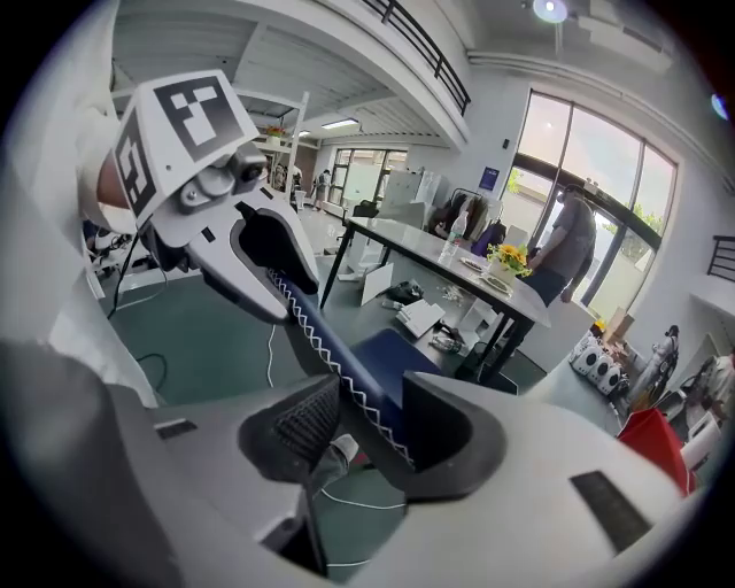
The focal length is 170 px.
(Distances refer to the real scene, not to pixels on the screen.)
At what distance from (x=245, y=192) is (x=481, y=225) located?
3.541m

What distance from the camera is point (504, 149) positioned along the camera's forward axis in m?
2.286

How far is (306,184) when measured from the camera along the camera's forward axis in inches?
228.13

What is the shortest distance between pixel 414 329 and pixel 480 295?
0.757m

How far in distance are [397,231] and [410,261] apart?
2010 mm

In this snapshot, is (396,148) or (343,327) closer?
(343,327)

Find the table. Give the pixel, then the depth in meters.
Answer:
[459,270], 0.660 meters

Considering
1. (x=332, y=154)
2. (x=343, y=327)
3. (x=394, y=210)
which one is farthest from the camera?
(x=332, y=154)

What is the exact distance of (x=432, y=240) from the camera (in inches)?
41.88

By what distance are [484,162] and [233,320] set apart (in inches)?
178.53

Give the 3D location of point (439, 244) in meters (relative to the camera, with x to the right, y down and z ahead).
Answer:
(0.426, -0.273, 1.017)

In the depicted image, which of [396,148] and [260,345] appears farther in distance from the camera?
[396,148]

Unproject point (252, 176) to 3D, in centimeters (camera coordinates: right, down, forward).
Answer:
(-9.1, -8.5, 10.3)

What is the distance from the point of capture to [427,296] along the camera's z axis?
2.010 m

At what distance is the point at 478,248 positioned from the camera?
291.4 cm

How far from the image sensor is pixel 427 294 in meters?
2.056

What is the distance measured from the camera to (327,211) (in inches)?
232.12

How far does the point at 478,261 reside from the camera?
93.5cm

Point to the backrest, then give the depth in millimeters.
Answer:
[334, 343], 116 millimeters
